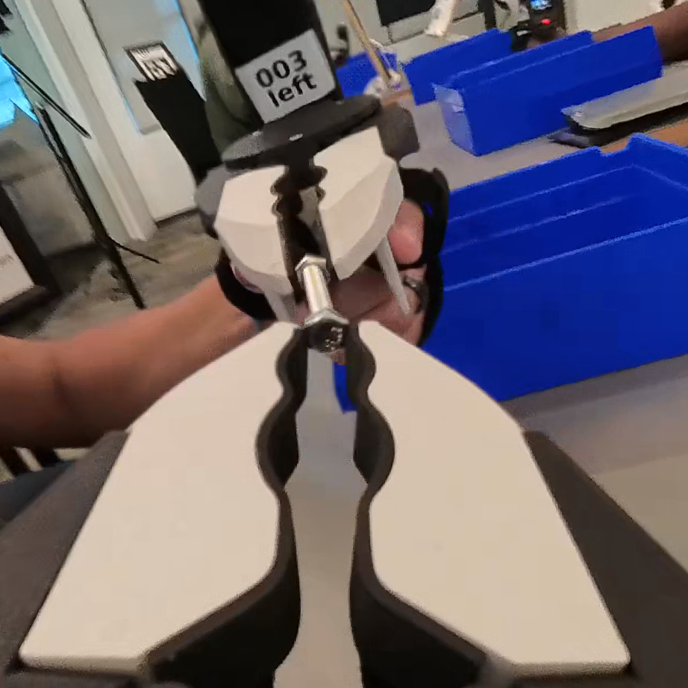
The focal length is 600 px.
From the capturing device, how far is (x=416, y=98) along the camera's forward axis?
165.6 cm

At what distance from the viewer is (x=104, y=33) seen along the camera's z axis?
4833 millimetres

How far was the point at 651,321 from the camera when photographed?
0.40 m

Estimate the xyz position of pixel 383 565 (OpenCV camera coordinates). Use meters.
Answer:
(0.005, 0.027, 0.072)

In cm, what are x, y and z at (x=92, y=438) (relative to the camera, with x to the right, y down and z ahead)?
(-21.0, 8.0, 49.2)

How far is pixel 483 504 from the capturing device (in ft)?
0.27

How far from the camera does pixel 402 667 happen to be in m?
0.07

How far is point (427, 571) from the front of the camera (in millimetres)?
71

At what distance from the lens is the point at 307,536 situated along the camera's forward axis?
37.0 cm

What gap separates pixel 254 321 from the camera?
1.448ft

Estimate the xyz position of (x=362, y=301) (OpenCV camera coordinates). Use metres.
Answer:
(0.008, -0.018, 0.263)

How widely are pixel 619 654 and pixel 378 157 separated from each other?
175 mm

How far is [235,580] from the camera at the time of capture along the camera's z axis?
69 millimetres
